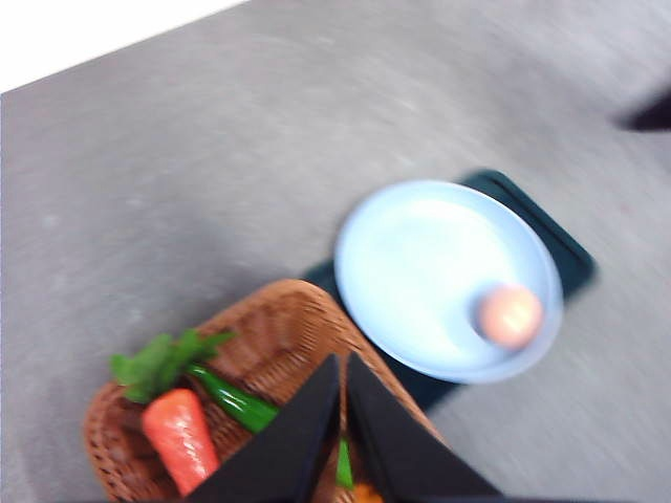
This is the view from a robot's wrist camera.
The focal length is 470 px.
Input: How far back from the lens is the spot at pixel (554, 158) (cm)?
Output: 57.1 cm
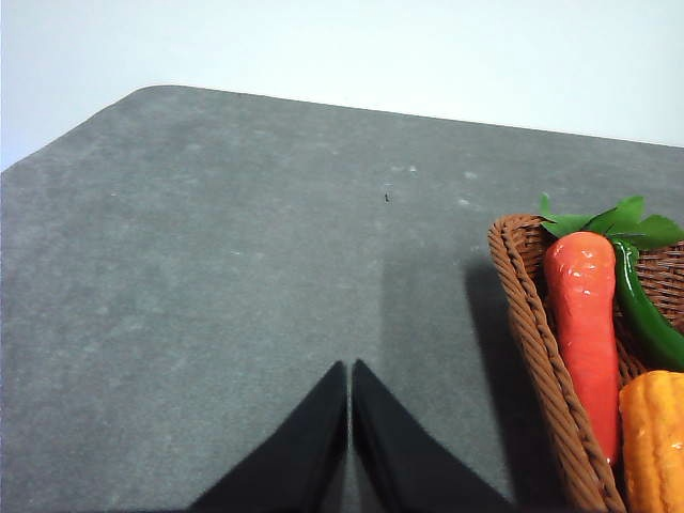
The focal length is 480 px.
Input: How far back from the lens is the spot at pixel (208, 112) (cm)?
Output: 64.3 cm
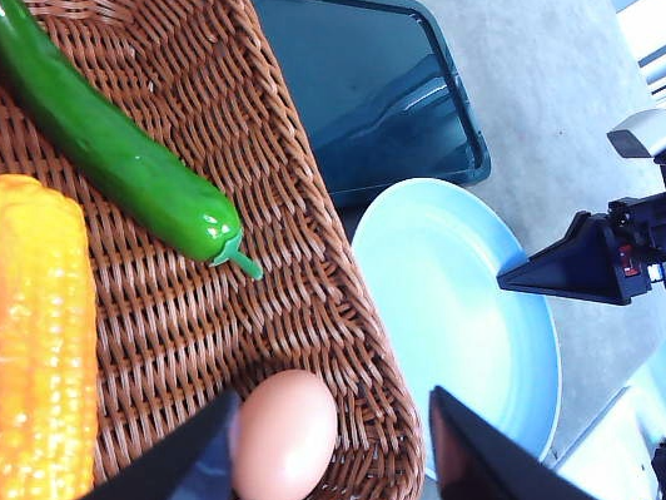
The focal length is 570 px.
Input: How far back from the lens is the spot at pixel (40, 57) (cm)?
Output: 23.0 cm
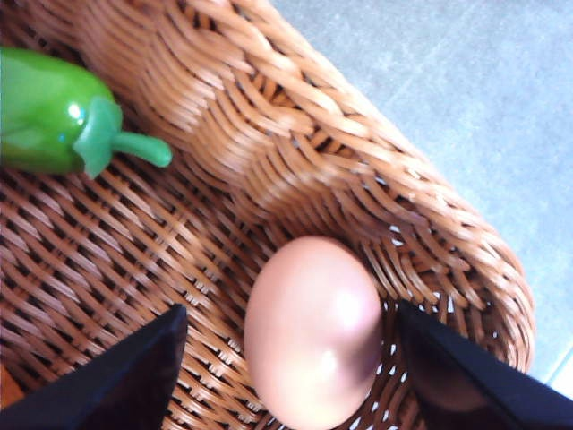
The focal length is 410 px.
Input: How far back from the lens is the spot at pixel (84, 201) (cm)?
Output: 13.7 cm
